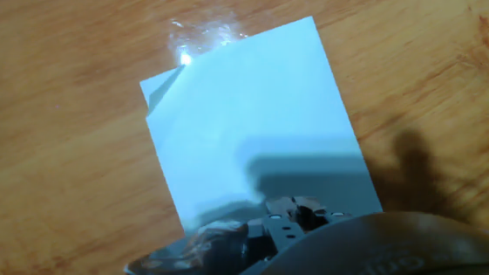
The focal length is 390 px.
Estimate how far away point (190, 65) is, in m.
0.313
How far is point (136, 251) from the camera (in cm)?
31.7
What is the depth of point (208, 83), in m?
0.313
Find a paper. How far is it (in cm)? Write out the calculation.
Position in the image: (252, 134)
Endpoints: (166, 178), (345, 112)
Size in pixels = sqrt((345 - 166)**2 + (178 - 112)**2) = 191 px
Physical size ~ 15.1 cm
Depth = focal length * physical size / size in pixels = 390 * 15.1 / 191 = 30.8 cm
